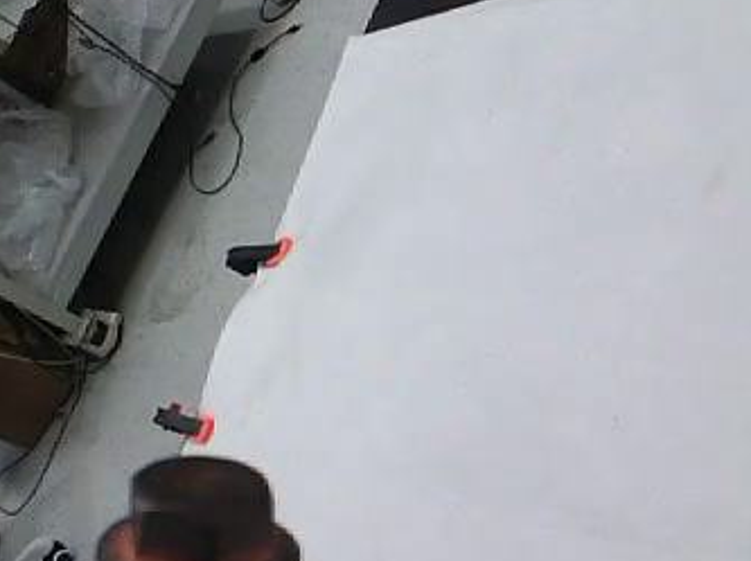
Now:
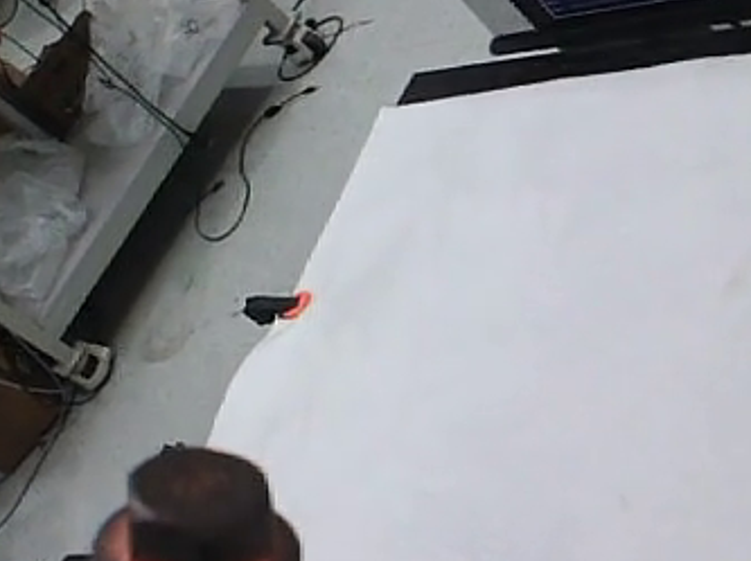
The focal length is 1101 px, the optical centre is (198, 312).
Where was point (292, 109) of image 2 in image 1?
[277, 50]
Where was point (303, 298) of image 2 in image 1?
[284, 244]
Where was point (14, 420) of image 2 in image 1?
[30, 391]
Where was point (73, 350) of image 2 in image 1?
[81, 319]
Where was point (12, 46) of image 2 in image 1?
out of view
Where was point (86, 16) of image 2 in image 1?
out of view
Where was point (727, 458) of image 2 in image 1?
[720, 367]
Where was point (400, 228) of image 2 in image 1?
[376, 161]
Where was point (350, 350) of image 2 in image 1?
[334, 291]
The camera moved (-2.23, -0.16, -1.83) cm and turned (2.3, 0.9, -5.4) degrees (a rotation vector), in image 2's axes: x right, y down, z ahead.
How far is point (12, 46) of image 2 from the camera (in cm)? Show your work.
In image 1: out of view, so can't triangulate
Depth by eye ≈ 235.9 cm
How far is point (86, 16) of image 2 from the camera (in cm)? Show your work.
In image 1: out of view, so can't triangulate
Depth by eye ≈ 234.4 cm
